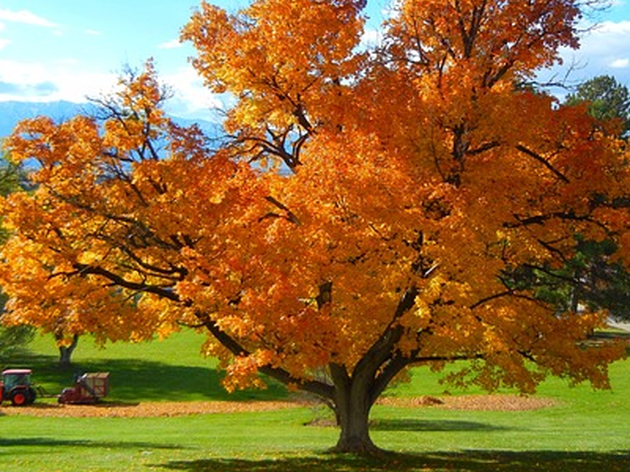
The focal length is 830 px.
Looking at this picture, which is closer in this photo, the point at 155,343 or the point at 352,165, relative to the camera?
the point at 352,165

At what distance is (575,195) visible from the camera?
1722cm

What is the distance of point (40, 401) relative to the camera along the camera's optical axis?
4056 centimetres

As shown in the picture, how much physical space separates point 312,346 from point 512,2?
27.0 ft

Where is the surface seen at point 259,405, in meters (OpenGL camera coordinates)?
(-2.61, -7.91, -39.44)

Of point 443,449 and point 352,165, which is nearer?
point 352,165

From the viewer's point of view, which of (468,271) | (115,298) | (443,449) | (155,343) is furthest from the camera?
(155,343)

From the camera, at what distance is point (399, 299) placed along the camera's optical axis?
1644 centimetres

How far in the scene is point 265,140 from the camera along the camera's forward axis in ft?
64.4

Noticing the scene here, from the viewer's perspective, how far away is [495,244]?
18.5m

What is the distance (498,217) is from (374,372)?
19.1 ft

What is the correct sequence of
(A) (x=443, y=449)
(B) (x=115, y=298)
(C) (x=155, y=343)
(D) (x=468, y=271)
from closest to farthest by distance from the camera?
(D) (x=468, y=271), (B) (x=115, y=298), (A) (x=443, y=449), (C) (x=155, y=343)

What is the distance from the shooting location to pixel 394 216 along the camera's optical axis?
1504cm

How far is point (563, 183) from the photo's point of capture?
17481mm

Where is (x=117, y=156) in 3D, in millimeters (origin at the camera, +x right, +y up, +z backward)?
(-4144, 1674, -17522)

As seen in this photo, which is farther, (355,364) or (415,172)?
(355,364)

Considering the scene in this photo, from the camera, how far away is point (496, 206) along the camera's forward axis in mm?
15618

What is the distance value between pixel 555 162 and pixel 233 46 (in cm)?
728

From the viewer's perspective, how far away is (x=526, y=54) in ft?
56.5

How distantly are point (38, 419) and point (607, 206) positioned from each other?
25.2m

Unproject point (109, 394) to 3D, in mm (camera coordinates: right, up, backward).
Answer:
(-10425, -8016, -42957)

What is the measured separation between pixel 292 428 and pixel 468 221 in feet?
58.3

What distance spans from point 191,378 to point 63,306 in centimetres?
3089
